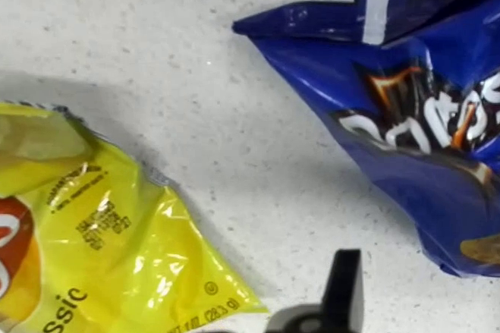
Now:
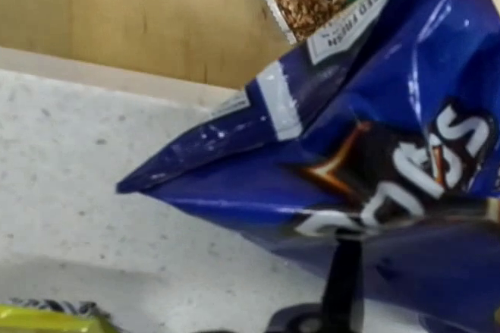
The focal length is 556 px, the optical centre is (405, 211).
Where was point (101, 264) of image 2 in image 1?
[76, 77]
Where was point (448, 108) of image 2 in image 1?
moved
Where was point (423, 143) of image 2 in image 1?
moved
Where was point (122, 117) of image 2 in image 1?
out of view
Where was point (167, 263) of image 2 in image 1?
[135, 75]
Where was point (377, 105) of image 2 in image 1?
moved
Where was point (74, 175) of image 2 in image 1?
out of view
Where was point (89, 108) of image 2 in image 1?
out of view
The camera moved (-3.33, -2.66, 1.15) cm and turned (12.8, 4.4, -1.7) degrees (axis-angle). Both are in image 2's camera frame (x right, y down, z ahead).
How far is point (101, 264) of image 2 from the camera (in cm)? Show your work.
Match in image 1: (76, 77)
Lens distortion: small
Without the rotation = (76, 77) rotated by (-12.8, -4.4, 1.7) degrees = (29, 190)
Parallax in y = 190 - 264 = -74 px
Pixels from centre = 190 - 211 = -21 px
Depth = (focal length * move down - pixels from centre * move ahead) / parallax = (556 * (-2.66) - (-21) * 1.15) / (-74) = (-1478.96 - (-24.15)) / (-74) = -1454.81 / (-74) = 19.7 cm
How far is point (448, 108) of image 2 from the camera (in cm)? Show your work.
Match in image 1: it moved, so can't triangulate
Depth: about 12.3 cm
